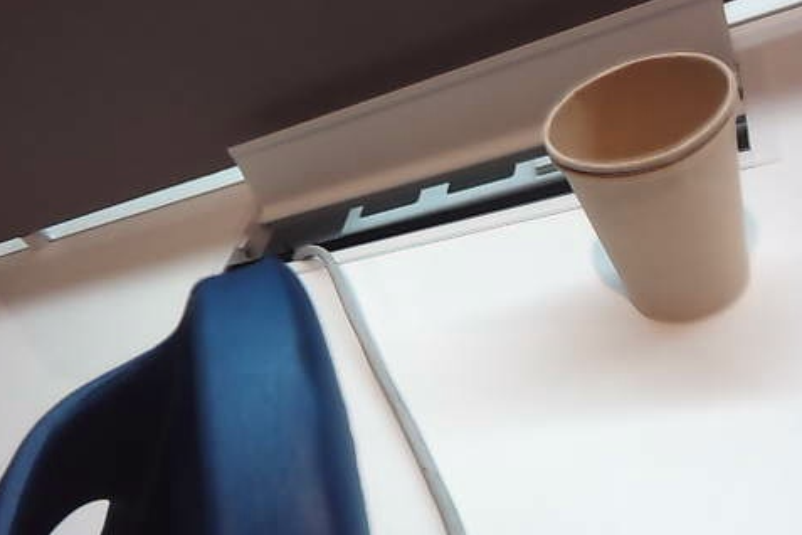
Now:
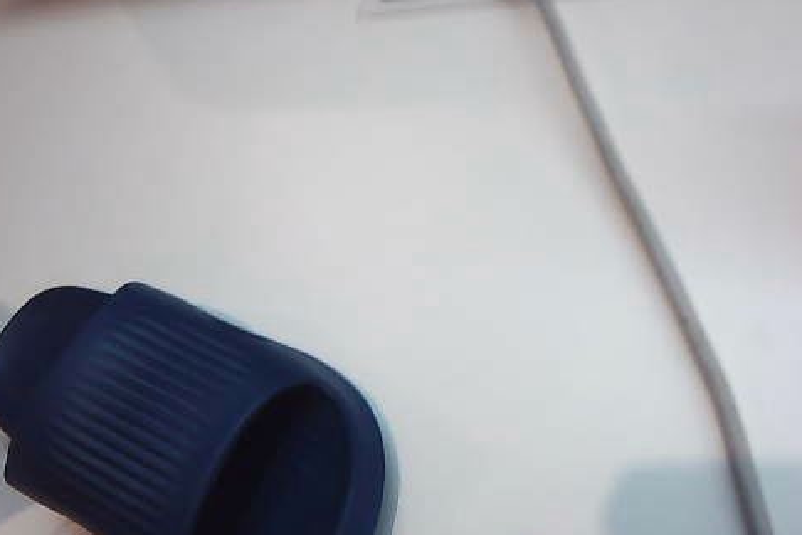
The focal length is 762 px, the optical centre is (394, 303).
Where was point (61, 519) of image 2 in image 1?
out of view
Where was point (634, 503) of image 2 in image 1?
out of view
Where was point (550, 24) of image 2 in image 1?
[338, 281]
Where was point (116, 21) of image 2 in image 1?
[2, 325]
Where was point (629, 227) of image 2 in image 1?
[389, 412]
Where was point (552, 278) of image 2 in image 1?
hidden
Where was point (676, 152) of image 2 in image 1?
[421, 354]
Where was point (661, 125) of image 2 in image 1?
[411, 338]
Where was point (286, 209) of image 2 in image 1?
hidden
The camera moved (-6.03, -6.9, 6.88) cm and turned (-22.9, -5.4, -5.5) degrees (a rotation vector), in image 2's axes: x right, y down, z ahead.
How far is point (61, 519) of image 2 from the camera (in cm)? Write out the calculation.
Match in image 1: out of view, so can't triangulate
Depth by eye: about 38.5 cm
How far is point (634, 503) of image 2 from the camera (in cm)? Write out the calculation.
Match in image 1: out of view, so can't triangulate
Depth by eye: about 26.1 cm
